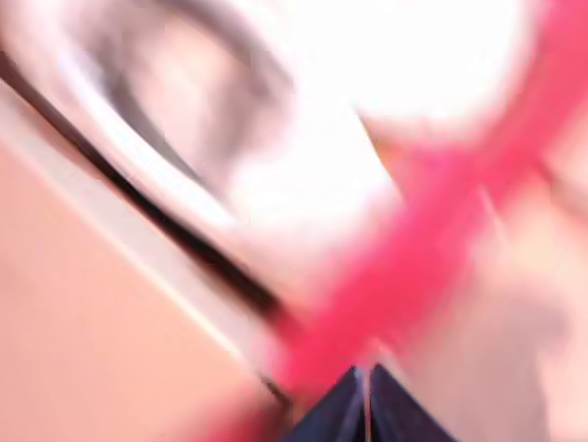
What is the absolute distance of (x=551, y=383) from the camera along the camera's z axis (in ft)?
0.77

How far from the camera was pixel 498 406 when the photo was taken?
9.45 inches

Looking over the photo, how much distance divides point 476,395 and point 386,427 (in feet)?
0.53

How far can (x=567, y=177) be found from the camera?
0.26 m

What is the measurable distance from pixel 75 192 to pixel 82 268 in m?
0.03

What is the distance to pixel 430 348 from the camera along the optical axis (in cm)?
25.7

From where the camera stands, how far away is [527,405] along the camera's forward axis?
23.6 cm

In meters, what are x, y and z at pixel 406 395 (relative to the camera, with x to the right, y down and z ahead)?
(0.021, 0.033, 0.110)

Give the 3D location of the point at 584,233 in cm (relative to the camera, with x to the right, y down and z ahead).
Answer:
(12.4, 0.5, 24.9)

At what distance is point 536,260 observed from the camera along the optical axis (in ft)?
0.83

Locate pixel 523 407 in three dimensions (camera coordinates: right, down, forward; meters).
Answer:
(0.093, 0.076, 0.237)

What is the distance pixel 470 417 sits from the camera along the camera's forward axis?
24.3 cm

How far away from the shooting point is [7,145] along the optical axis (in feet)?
0.73

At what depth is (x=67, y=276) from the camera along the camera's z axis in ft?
0.70
